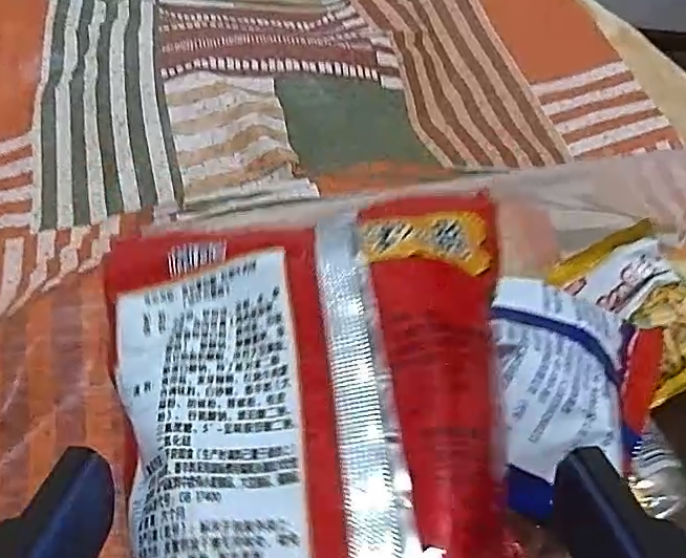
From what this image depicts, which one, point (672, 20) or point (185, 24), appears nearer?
point (185, 24)

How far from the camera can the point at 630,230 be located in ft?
0.83

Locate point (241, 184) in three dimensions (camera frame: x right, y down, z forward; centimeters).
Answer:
(-6.6, -6.2, 41.6)

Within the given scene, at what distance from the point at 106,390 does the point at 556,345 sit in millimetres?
179

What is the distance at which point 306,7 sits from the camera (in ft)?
2.03

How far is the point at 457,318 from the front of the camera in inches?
4.91

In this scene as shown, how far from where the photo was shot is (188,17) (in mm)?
544

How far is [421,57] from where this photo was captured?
0.54 m

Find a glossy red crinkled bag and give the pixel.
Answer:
[323, 443]

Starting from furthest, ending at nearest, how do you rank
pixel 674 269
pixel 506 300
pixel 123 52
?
1. pixel 123 52
2. pixel 674 269
3. pixel 506 300

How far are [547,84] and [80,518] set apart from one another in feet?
1.78

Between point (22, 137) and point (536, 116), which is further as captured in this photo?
point (536, 116)

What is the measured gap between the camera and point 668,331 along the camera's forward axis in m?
0.23

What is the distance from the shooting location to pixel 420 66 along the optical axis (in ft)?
1.76

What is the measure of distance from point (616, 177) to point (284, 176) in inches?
8.65

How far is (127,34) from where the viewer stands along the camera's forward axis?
0.48m

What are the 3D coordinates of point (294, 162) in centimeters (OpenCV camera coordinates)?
(-3.1, -7.6, 41.3)

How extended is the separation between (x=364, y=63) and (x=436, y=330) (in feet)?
1.39
